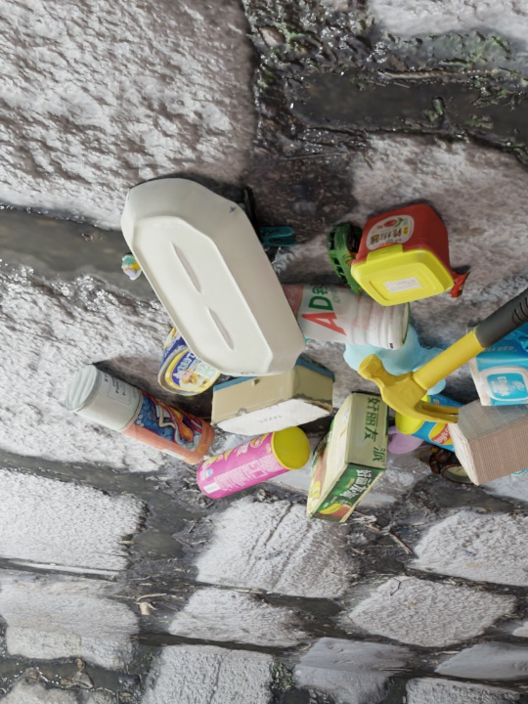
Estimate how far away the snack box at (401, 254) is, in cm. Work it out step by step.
Opposite edges: (352, 275), (466, 275)
Physical size across the view ≈ 11.6 cm
Apparent size = 466 - 352 = 114 px
Focal length ≈ 900 px
Distance from the camera = focal length × physical size / apparent size = 900 × 11.6 / 114 = 91.6 cm
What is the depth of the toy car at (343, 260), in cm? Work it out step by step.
Opposite edges: (348, 221), (351, 289)
Physical size across the view ≈ 7.3 cm
Apparent size = √((351 - 348)² + (289 - 221)²) = 68 px
Distance from the camera = focal length × physical size / apparent size = 900 × 7.3 / 68 = 96.6 cm
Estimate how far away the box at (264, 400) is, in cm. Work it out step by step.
Opposite edges: (210, 419), (334, 380)
Physical size across the view ≈ 17.6 cm
Apparent size = √((334 - 210)² + (419 - 380)²) = 130 px
Distance from the camera = focal length × physical size / apparent size = 900 × 17.6 / 130 = 121.8 cm
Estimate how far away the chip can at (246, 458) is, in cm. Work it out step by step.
Opposite edges: (197, 483), (309, 441)
Physical size across the view ≈ 18.8 cm
Apparent size = √((309 - 197)² + (483 - 441)²) = 120 px
Distance from the camera = focal length × physical size / apparent size = 900 × 18.8 / 120 = 141.0 cm
